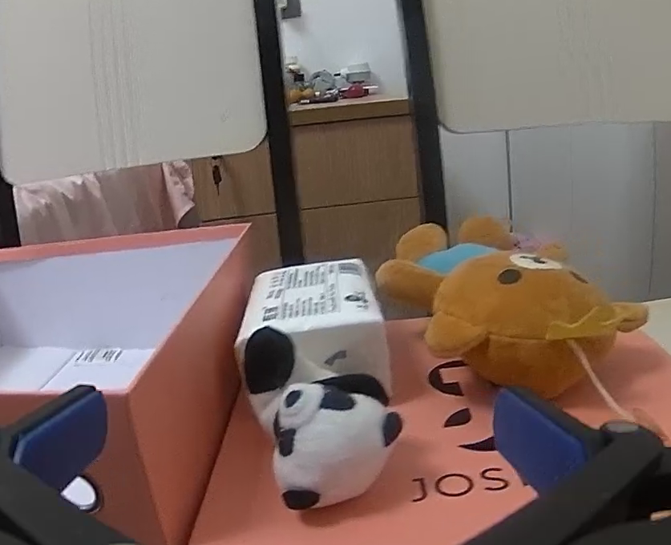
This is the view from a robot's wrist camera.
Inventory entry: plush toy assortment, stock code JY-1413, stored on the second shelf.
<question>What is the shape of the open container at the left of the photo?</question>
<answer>The open container is rectangular.</answer>
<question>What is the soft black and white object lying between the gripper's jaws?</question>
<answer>A panda plush toy.</answer>
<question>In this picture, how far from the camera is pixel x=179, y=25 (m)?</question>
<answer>0.520 metres.</answer>
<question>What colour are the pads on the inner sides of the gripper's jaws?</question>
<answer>The pads on the gripper's jaws are blue.</answer>
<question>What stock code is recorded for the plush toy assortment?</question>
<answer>The recorded stock code is JY-1413.</answer>
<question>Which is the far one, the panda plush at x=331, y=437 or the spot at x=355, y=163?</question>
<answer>The spot at x=355, y=163.</answer>
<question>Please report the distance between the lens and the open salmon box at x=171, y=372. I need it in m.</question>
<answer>0.270 metres.</answer>
